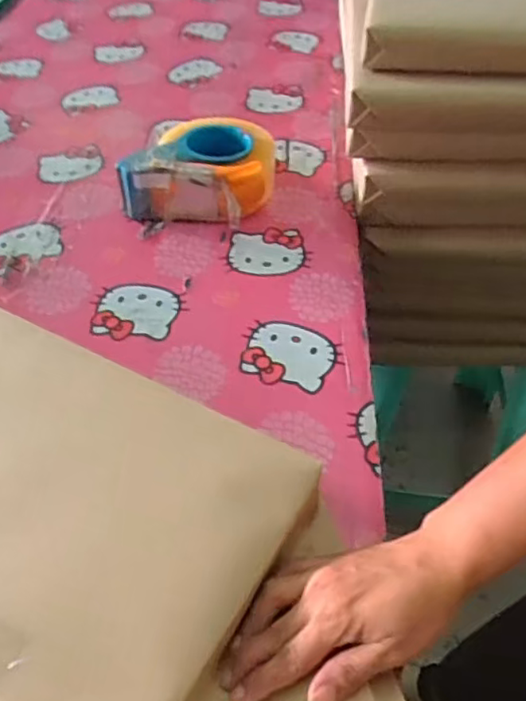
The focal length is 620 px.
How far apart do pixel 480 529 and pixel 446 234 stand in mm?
389

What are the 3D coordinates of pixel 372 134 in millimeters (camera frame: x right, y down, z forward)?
(102, -201, 588)

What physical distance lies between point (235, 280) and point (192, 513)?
0.929ft

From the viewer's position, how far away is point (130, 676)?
0.338 m

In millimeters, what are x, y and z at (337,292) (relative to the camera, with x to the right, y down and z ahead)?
(71, -55, 601)

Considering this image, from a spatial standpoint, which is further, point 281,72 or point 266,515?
point 281,72

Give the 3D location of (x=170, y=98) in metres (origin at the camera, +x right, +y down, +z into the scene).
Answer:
(-0.125, -0.341, 0.845)

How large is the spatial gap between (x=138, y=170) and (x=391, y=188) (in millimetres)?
257

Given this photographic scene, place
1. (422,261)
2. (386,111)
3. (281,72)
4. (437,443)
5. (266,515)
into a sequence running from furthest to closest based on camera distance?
(437,443), (281,72), (422,261), (386,111), (266,515)

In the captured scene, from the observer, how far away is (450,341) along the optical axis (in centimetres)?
83.7

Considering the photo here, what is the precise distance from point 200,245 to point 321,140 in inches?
9.68

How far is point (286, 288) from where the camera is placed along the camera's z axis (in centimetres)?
61.2

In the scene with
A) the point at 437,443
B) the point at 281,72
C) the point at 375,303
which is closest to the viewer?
the point at 375,303

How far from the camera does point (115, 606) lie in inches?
14.18

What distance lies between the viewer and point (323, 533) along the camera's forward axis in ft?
1.418

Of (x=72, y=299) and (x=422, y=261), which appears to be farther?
(x=422, y=261)

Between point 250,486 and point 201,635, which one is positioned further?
point 250,486

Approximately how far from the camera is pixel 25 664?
0.338 m

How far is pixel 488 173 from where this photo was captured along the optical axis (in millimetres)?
607

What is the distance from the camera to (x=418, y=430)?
147.8 cm

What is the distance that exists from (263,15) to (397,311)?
1.822 ft

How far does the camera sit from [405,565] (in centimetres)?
37.0

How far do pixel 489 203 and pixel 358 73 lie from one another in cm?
18.7
